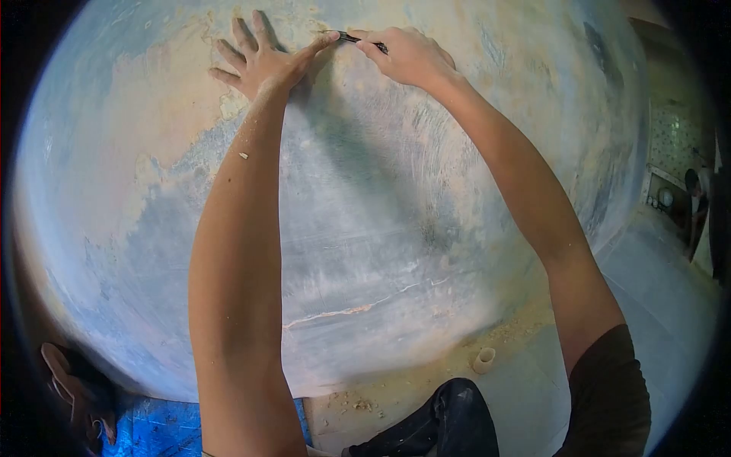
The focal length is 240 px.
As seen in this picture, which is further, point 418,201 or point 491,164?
point 418,201

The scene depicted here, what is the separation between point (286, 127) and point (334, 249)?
0.229 m

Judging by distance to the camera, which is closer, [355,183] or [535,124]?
[355,183]

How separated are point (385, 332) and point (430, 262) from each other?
0.232 meters

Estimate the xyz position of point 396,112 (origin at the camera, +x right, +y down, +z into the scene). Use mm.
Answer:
(41, -184, 347)

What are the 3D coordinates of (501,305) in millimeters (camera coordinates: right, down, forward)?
(485, 293, 737)

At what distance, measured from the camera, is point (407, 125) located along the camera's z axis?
362 mm

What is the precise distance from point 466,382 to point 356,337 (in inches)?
13.78

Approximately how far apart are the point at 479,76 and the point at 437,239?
0.351m

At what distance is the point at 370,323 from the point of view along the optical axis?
0.547 meters

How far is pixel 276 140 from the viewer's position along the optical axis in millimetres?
218

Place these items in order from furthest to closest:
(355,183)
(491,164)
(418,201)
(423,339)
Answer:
(423,339) > (418,201) > (355,183) > (491,164)

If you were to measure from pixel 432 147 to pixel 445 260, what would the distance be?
10.42 inches

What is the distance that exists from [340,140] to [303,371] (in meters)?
0.623

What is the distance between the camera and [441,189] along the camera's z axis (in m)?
0.435

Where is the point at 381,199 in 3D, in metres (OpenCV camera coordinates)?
(0.018, -0.047, 0.407)

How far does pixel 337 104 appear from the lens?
0.316 m

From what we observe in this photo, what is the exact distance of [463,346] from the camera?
0.761 meters

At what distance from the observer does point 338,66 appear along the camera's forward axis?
0.290m

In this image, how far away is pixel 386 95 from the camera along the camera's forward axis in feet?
1.079

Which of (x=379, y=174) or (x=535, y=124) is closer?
(x=379, y=174)

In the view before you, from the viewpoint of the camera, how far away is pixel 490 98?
1.223 ft

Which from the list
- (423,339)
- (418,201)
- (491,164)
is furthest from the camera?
(423,339)
